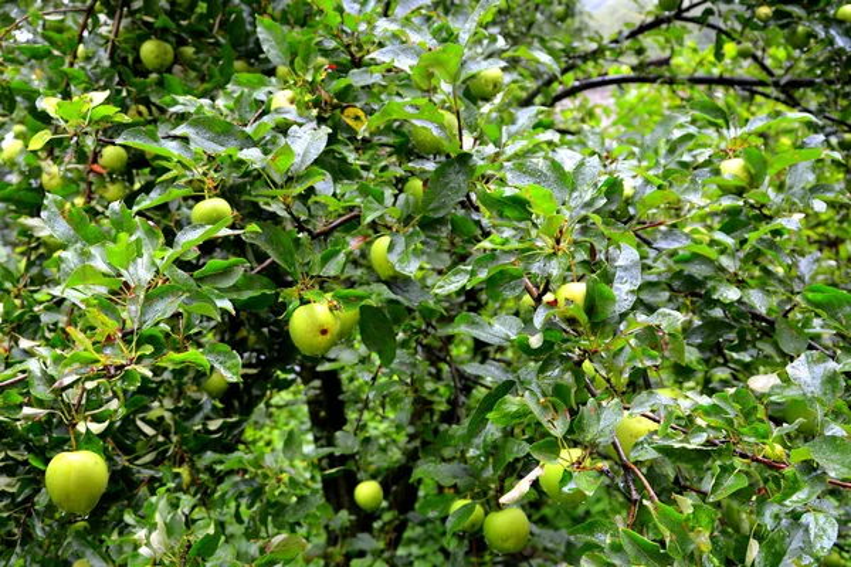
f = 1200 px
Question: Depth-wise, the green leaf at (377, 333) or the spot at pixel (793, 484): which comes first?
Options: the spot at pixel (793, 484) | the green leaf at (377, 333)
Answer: the spot at pixel (793, 484)

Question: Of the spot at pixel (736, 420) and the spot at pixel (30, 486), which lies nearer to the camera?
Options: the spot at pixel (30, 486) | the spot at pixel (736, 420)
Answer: the spot at pixel (736, 420)

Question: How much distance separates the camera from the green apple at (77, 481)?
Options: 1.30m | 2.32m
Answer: 1.30m

